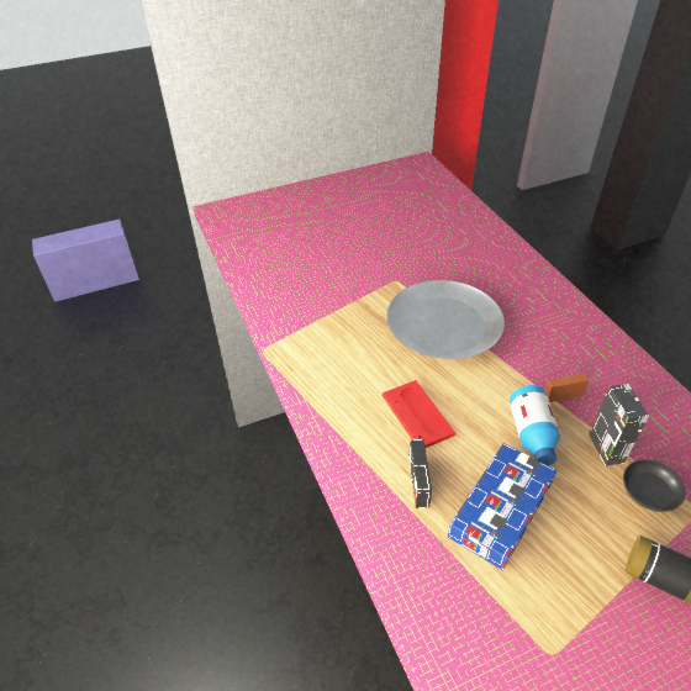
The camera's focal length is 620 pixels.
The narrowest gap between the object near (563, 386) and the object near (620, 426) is 0.08 metres.
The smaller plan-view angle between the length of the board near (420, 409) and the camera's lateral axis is 65°.
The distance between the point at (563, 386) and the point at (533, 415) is 0.10 metres.
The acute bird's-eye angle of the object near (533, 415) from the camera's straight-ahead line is 0°.
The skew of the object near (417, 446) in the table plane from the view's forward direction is 2°.
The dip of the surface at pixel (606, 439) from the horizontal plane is 90°.
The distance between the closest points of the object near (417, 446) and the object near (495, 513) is 0.04 metres.
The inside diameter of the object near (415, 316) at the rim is 0.22 metres.
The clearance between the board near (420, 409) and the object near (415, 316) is 0.05 metres.
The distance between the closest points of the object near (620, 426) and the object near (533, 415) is 0.06 metres.
